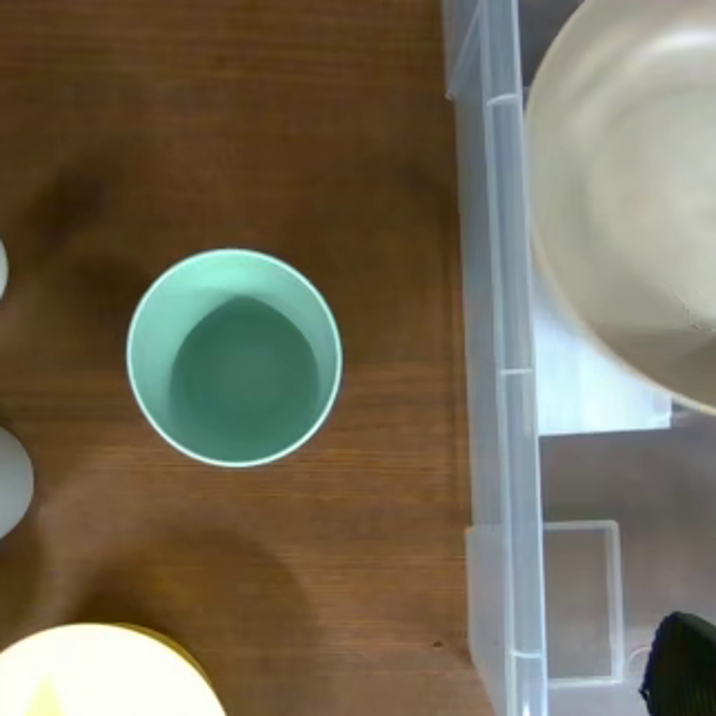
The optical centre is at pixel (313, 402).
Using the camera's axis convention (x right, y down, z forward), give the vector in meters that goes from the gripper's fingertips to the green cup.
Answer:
(-0.036, -0.061, 0.241)
